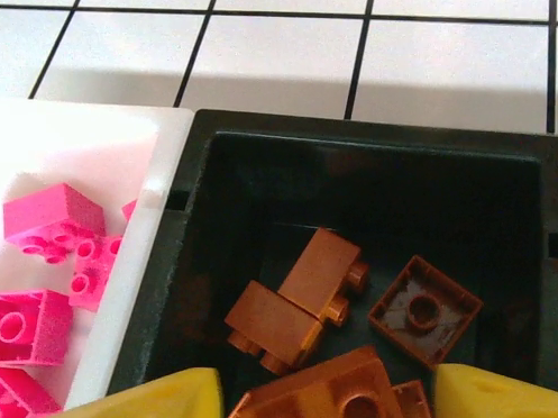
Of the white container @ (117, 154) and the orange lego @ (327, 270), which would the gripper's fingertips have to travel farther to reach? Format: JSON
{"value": "white container"}

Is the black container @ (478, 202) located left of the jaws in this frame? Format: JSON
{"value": false}

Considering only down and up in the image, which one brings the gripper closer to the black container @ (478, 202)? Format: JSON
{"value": "up"}

